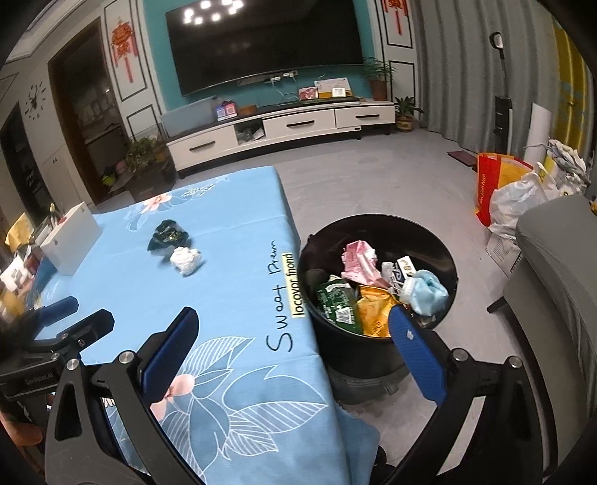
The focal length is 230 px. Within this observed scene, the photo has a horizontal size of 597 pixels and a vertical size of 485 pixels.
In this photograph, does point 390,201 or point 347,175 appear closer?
point 390,201

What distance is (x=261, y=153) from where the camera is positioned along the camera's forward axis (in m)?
1.90

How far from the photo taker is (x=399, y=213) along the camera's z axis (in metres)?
1.05

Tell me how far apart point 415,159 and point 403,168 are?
22.2cm

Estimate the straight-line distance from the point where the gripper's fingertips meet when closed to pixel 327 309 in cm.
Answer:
17.2

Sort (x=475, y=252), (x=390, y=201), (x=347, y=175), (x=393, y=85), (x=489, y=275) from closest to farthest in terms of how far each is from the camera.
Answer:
(x=489, y=275) < (x=475, y=252) < (x=390, y=201) < (x=347, y=175) < (x=393, y=85)

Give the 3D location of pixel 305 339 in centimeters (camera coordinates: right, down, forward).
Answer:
(1.1, 10.6, 23.6)

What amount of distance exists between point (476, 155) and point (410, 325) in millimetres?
2282

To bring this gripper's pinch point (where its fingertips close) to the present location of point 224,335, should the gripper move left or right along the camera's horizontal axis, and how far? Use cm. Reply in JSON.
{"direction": "left", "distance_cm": 8.7}

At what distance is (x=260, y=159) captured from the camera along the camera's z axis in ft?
6.03

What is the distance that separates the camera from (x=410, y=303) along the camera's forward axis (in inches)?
10.56

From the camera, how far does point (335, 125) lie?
179.2cm

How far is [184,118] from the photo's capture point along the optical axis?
1.58m

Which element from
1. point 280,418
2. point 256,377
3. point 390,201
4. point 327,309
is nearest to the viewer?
point 280,418

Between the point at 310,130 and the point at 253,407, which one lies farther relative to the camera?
the point at 310,130

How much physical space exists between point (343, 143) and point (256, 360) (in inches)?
78.23

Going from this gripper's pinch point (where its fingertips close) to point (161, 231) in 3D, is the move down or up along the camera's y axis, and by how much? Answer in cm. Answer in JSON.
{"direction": "up", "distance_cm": 5.6}

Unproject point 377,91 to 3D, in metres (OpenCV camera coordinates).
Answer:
(0.794, -1.458, 1.769)

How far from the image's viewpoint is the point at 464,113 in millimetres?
1450

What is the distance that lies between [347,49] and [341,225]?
211.8cm

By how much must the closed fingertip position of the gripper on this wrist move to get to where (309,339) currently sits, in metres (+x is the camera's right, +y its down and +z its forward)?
(0.015, 0.070, 0.107)

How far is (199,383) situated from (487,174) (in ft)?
4.16

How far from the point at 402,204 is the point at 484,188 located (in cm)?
46.5

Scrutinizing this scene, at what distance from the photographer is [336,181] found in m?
1.36

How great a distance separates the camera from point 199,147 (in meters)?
1.70

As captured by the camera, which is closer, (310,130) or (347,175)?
(347,175)

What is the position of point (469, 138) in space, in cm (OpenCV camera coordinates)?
(163.2, -97.3, 152.2)
